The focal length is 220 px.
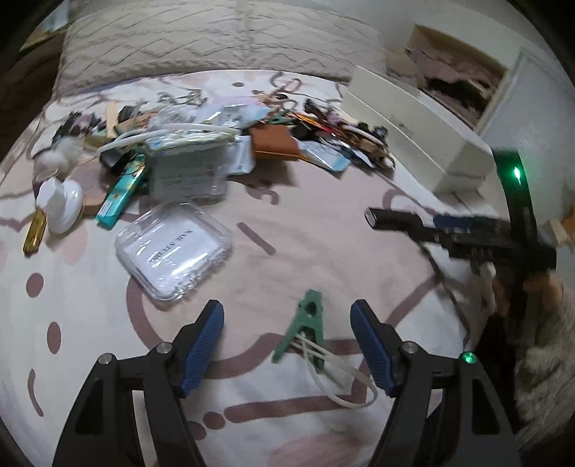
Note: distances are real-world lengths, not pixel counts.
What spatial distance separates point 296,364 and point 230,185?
16.0 cm

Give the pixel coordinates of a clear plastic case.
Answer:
[173, 247]

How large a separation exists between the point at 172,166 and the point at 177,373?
17.4 cm

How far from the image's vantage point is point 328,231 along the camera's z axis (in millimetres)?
187

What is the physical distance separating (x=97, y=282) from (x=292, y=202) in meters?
0.177

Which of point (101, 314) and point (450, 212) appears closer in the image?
point (101, 314)

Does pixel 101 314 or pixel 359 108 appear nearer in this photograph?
pixel 101 314

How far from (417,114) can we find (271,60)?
1.854 ft

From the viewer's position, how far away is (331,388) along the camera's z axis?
0.377 ft

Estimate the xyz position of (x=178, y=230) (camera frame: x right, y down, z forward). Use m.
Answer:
(-0.081, -0.012, 0.154)

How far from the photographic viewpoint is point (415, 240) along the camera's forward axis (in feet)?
0.679

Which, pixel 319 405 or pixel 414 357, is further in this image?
pixel 319 405

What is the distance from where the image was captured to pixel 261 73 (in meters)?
0.395

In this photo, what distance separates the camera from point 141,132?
7.86 inches

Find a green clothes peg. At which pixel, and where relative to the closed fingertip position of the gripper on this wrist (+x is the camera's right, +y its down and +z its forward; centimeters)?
(306, 323), offset (1.3, 1.3, 0.1)

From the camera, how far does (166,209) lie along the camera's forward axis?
6.34 inches

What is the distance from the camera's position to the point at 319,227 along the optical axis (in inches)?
7.39

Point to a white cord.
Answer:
[344,381]

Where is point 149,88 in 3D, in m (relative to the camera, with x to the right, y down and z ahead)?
(-0.281, -0.327, 0.303)

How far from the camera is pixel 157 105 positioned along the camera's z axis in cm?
24.6
